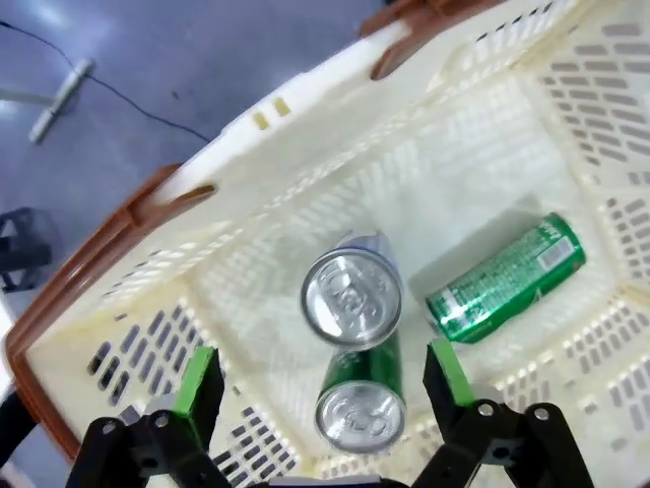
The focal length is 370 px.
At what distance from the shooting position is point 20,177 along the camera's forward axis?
135.0 centimetres

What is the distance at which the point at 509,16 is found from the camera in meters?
0.111

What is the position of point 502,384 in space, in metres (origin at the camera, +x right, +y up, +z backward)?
(0.160, -0.120, -0.288)

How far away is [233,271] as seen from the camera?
322 millimetres

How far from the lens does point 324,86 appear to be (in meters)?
0.101

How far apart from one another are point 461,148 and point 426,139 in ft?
0.099

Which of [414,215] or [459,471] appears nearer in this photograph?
[459,471]

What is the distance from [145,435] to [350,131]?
157 mm

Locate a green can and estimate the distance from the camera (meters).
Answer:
(358, 417), 0.189 meters

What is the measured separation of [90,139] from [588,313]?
1.643 m

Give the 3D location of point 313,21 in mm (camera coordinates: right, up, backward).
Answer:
(-34, 767, -1074)

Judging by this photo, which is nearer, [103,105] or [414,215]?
[414,215]

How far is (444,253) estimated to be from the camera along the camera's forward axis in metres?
0.293

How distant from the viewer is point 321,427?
0.194m

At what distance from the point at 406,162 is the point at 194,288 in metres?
0.219

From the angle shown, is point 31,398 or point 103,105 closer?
point 31,398

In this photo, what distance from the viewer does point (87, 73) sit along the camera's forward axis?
121.8 centimetres

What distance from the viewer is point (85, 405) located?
166 millimetres
